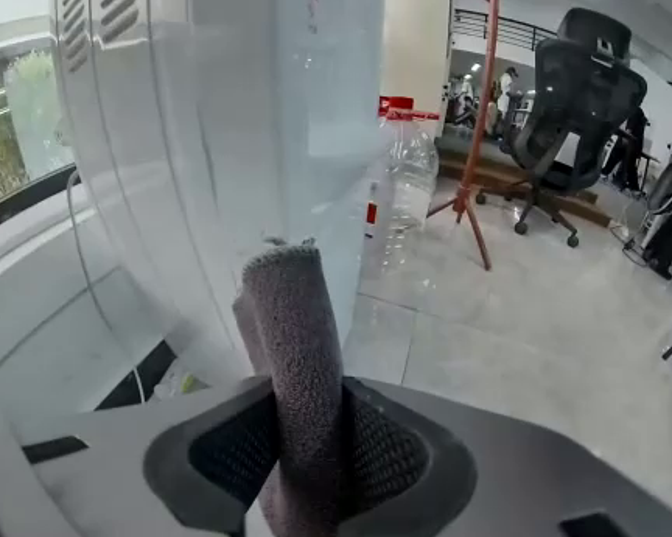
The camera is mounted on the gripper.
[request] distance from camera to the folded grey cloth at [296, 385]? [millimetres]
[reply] ~88 millimetres
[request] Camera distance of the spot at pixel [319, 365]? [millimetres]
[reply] ~91 millimetres
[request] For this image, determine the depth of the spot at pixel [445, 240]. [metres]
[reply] ~1.00 metres
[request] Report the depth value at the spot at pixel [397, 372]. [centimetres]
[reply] ~53 centimetres
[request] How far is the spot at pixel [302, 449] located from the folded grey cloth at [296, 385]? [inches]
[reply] ~1 inch
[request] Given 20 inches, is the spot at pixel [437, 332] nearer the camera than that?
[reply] No
